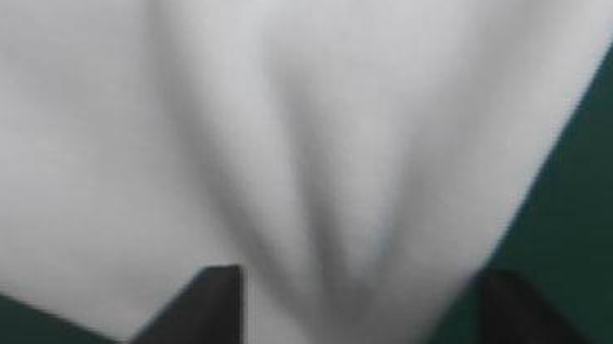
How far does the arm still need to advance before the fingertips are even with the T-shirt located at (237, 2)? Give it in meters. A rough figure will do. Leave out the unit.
0.04
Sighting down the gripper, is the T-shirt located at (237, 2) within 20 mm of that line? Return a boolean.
False
